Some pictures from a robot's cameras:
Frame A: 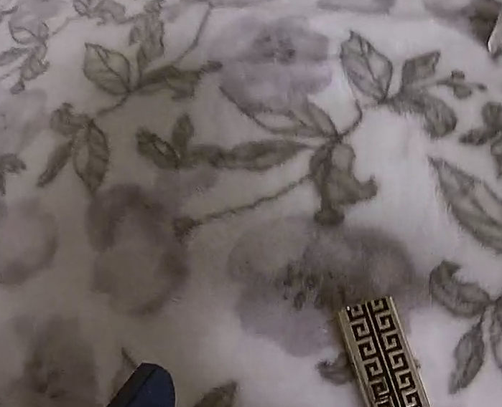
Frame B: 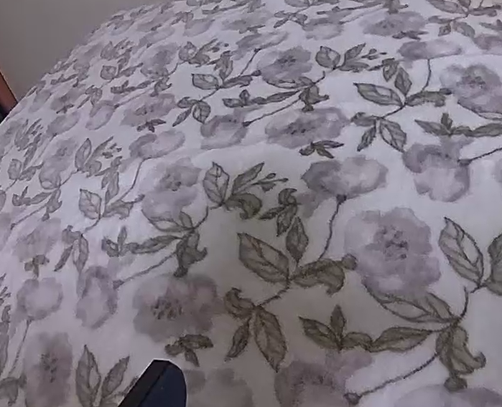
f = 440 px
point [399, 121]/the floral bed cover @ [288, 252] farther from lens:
point [399, 121]
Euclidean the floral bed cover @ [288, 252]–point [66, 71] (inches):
23.9
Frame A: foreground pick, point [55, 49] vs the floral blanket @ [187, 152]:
floral blanket @ [187, 152]
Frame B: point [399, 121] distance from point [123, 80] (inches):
15.8
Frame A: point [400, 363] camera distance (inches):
5.4
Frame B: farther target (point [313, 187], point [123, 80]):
point [123, 80]
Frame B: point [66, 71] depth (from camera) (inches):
28.3
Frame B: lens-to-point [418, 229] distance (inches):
11.5
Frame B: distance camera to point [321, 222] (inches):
12.8
